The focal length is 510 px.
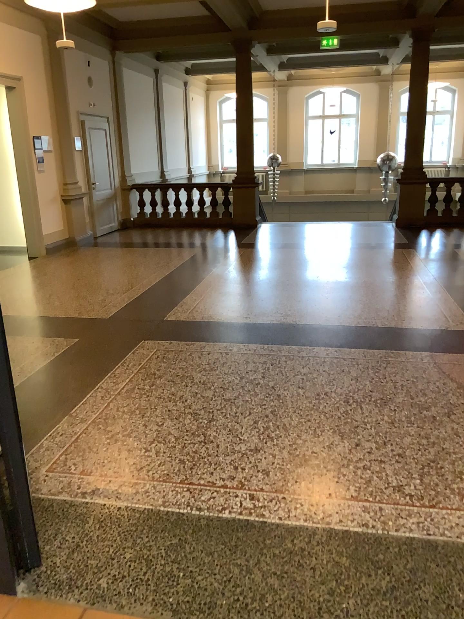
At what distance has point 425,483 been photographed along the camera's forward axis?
2.36 m

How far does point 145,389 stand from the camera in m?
3.38

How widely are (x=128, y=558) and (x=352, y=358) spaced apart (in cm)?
233

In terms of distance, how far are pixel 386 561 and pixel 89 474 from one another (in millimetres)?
1400

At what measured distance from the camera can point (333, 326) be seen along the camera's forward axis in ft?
14.7

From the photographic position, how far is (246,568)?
1.91 metres

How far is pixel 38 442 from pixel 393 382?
7.29ft

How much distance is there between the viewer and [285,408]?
3.09 m

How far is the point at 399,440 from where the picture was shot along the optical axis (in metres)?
2.71

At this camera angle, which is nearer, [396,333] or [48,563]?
[48,563]

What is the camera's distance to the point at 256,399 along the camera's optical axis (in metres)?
3.22

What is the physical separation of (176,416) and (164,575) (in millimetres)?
1200

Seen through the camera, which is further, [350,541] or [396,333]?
[396,333]

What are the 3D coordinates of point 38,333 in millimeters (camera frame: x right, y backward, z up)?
(-1669, -4461, -269)

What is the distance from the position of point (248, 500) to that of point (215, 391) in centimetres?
110

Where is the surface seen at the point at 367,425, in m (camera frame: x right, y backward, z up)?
(0.76, -2.86, -0.68)

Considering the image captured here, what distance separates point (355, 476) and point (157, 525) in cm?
94

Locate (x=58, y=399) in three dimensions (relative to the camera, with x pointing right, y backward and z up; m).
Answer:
(-1.11, -3.30, -0.62)

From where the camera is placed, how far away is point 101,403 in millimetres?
3203

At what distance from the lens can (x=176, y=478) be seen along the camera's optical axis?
2.44 metres
